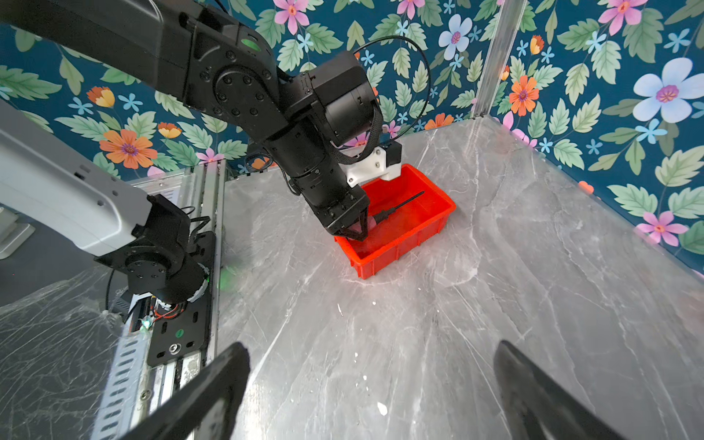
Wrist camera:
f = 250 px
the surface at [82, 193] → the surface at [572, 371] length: 579 millimeters
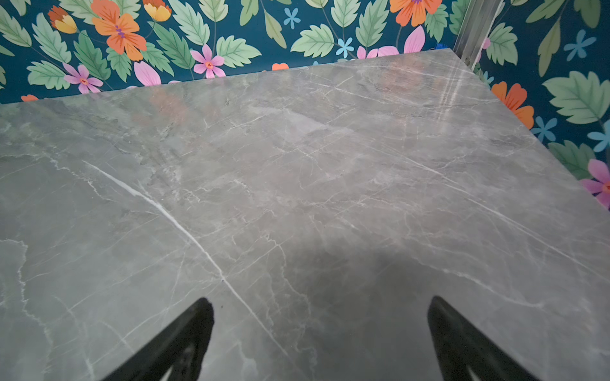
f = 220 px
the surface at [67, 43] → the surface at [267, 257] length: 512 millimeters
